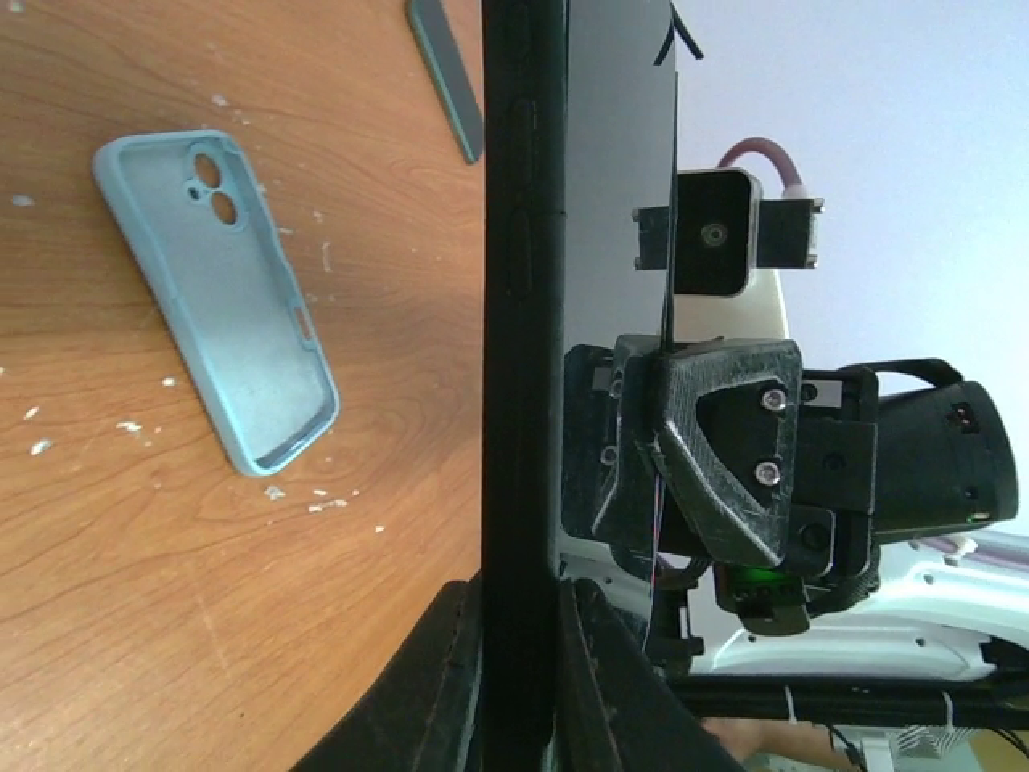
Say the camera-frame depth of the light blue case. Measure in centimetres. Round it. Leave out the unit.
28
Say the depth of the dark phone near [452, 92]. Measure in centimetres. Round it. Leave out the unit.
57
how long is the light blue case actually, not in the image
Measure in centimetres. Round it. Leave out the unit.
15
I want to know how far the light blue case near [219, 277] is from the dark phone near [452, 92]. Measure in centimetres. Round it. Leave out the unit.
37
